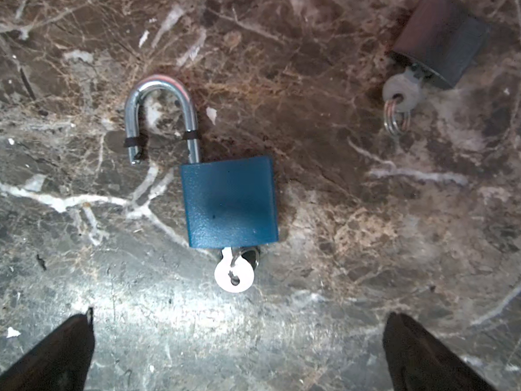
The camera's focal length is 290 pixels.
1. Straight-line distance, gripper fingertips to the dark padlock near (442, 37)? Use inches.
5.6
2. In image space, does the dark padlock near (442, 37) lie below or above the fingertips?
above
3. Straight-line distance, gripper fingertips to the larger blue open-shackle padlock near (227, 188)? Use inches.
2.3
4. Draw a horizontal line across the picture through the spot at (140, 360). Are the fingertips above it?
yes
